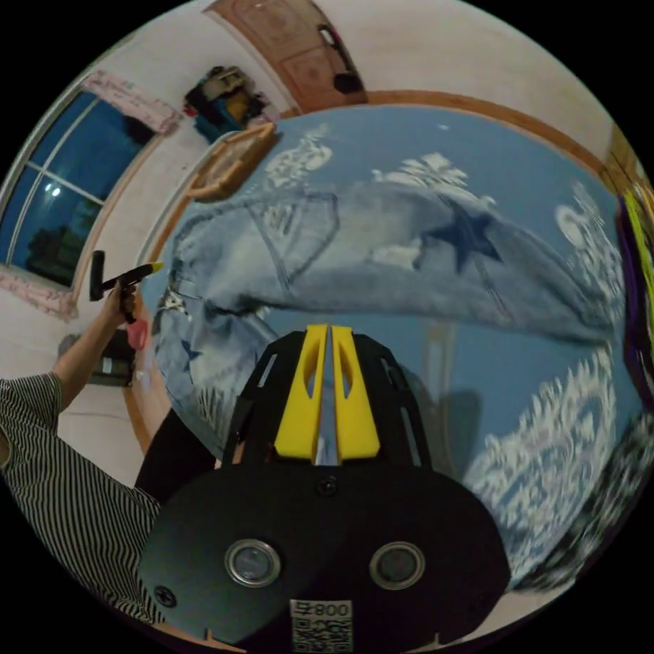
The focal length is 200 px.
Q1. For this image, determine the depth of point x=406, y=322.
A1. About 29 centimeters

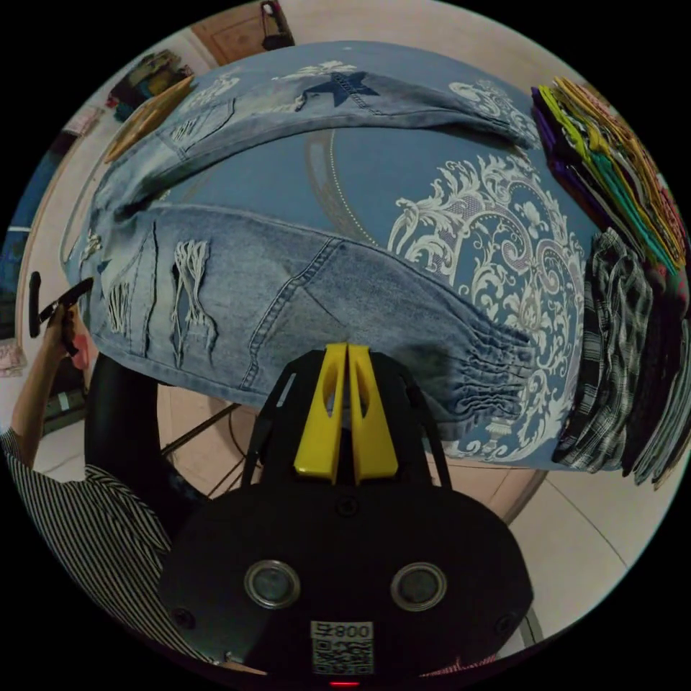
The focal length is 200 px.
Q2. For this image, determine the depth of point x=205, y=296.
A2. About 19 centimeters

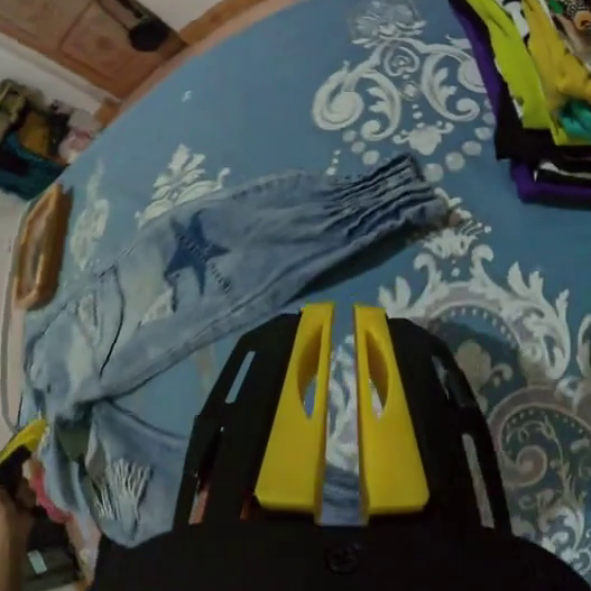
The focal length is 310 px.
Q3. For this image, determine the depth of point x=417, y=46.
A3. About 34 centimeters

